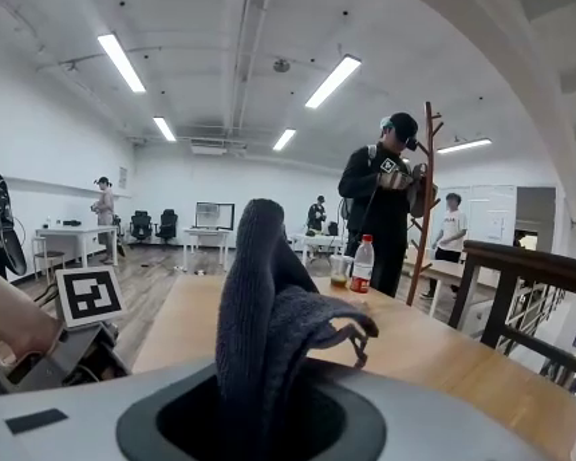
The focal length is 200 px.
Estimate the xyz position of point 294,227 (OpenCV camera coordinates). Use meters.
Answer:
(0.180, -0.100, 5.973)

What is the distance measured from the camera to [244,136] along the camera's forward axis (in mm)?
5298

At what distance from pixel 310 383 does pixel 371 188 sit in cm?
126.0

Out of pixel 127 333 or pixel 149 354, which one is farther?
pixel 127 333

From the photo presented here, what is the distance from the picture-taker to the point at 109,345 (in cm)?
13.0

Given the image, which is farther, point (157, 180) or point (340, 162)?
point (340, 162)

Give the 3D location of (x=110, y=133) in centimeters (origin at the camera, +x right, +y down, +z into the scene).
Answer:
(-395.3, -242.4, 344.7)

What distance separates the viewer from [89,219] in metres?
3.034

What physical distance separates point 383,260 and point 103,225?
445.4 cm

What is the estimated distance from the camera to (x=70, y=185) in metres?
2.423

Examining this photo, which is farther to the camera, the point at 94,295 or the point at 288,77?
the point at 288,77

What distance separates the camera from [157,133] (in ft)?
14.781

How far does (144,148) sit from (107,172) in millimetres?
1482

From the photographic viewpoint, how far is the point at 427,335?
0.449m

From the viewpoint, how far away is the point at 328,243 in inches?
157.88

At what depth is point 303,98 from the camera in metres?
3.885

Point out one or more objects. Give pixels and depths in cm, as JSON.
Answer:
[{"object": "person", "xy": [389, 204], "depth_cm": 123.6}, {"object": "cloth", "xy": [260, 304], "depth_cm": 7.5}, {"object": "bottle", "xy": [363, 267], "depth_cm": 64.3}]

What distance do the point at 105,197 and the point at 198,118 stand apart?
280.3 cm
